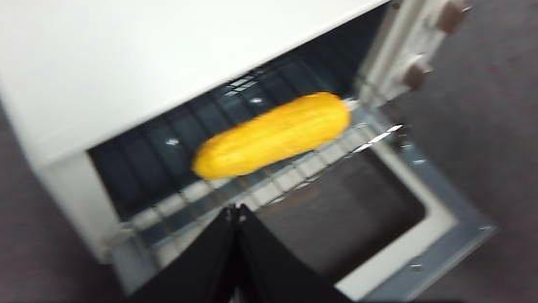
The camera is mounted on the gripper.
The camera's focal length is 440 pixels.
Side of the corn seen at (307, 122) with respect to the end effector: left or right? right
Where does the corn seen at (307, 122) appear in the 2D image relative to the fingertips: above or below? above
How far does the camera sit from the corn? 35.0cm
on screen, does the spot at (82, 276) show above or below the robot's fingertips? below
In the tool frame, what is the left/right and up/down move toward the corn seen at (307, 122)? right by 5.6cm; down by 4.6cm
